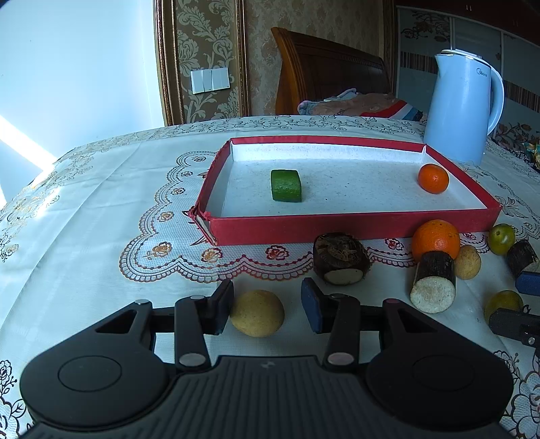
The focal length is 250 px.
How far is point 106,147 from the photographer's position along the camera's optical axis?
0.491 m

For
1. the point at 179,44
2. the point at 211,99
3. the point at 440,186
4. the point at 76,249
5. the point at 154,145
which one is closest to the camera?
the point at 76,249

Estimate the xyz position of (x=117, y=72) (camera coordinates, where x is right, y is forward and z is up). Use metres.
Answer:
(-0.480, 0.596, 0.487)

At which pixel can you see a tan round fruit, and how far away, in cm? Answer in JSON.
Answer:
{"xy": [257, 312], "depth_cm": 12.5}

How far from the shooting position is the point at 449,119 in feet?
1.227

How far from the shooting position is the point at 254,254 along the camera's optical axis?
20.0 centimetres

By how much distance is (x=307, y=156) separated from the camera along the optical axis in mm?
348

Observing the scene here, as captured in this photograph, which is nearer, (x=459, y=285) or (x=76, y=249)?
(x=459, y=285)

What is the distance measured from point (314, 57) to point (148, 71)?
0.930 meters

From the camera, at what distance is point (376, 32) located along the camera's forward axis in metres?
1.881

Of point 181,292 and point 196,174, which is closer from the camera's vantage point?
point 181,292

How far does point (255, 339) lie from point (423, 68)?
152.67 inches

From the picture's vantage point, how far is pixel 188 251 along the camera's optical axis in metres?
0.204

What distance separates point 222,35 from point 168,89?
1.082ft

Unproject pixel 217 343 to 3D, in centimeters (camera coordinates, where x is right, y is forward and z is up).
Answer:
(-3.0, 13.6, -7.0)

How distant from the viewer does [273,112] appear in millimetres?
1225

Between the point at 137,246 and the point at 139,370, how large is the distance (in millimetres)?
180

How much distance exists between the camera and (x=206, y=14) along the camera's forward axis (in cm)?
67.2
